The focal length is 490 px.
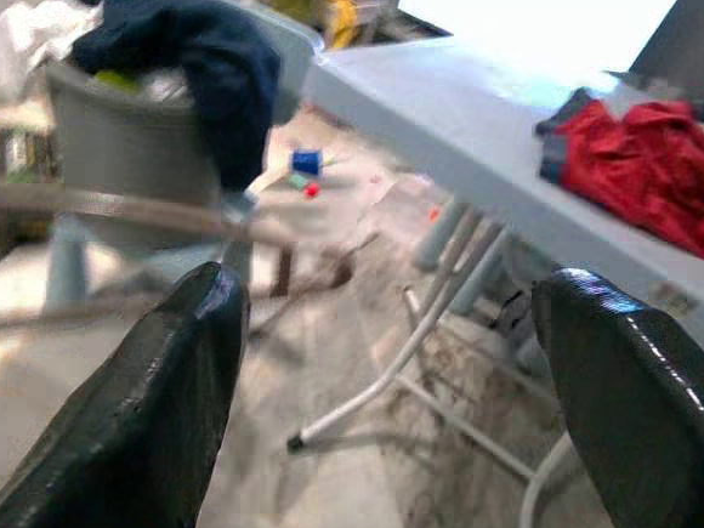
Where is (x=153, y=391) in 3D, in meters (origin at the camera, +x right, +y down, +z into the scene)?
(-0.025, 0.016, 0.062)

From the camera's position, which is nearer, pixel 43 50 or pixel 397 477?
pixel 43 50

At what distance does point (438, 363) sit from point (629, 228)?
0.910 meters

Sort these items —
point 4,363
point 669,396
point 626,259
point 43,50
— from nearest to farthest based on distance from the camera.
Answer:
point 669,396 < point 626,259 < point 43,50 < point 4,363

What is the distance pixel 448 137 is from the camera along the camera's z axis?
41.1 centimetres

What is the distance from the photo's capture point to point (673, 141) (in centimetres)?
42.5

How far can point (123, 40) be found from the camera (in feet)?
1.917

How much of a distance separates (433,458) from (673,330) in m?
1.061

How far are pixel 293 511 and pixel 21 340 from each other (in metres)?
0.613

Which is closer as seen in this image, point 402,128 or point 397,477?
point 402,128

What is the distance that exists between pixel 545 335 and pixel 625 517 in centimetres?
3.6

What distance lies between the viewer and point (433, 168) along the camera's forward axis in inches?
16.71

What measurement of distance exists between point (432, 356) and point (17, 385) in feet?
2.922

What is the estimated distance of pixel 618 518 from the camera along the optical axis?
75mm

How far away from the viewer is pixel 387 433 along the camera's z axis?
105.4 cm

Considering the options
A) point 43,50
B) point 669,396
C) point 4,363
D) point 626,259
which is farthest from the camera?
point 4,363

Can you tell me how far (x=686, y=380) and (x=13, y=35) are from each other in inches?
28.49

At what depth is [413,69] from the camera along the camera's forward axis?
505 mm

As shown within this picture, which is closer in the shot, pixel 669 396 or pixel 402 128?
pixel 669 396

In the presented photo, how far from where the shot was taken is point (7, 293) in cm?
102.5

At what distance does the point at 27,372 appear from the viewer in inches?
36.12

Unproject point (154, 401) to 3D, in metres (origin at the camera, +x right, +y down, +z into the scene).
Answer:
(-0.024, 0.017, 0.061)

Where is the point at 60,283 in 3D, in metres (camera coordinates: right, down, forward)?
(-0.550, 0.036, 0.934)
